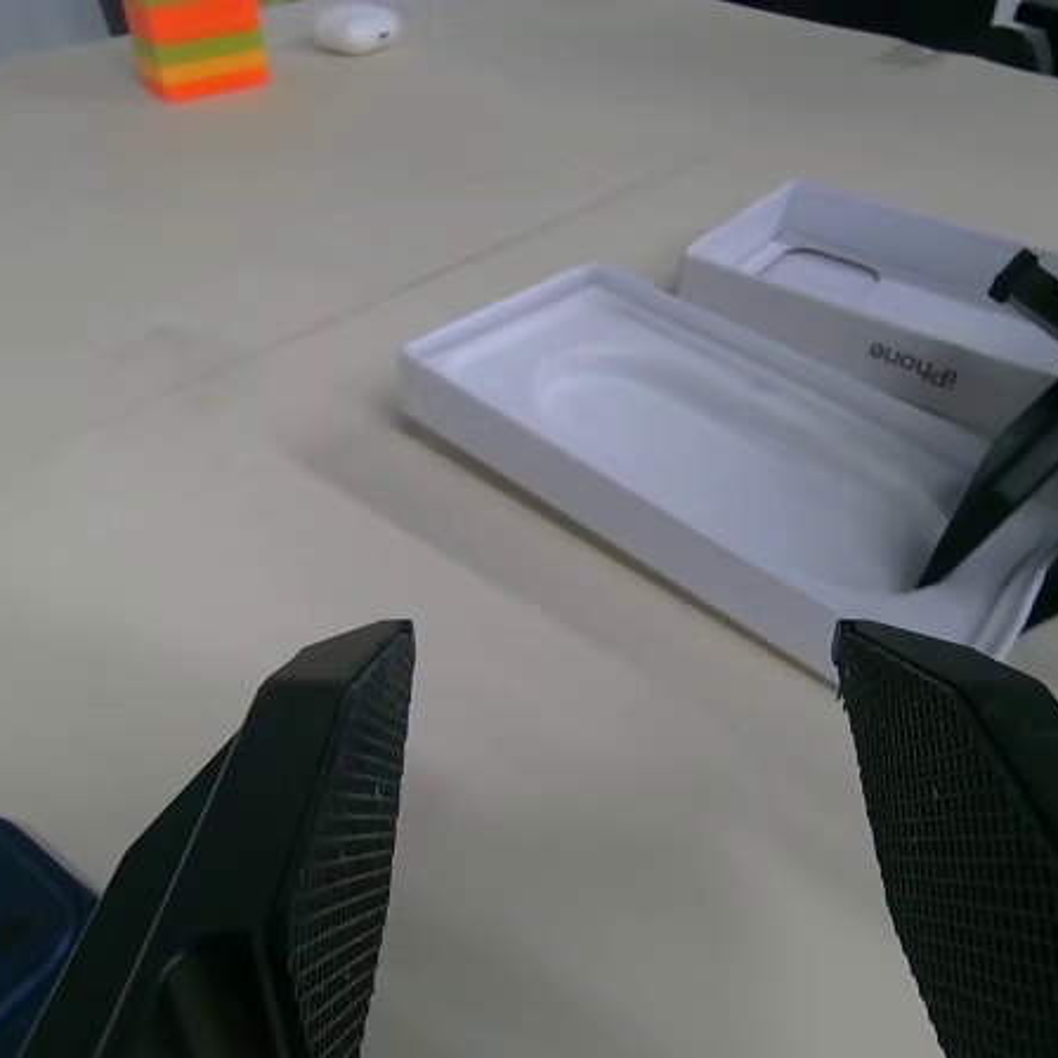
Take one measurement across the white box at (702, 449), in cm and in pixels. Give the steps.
Physical size ≈ 17.7 cm
Edge pixels: (463, 319), (1021, 622)
Size in the image = √((1021 - 463)² + (622 - 319)²) = 635 px
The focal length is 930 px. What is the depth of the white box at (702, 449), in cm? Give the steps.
Depth = focal length × physical size / size in the image = 930 × 17.7 / 635 = 25.9 cm
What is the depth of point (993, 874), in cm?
6.9
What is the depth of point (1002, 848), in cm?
6.7
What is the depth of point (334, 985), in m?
0.07
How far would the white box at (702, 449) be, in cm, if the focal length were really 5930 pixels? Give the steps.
Depth = focal length × physical size / size in the image = 5930 × 17.7 / 635 = 165.3 cm
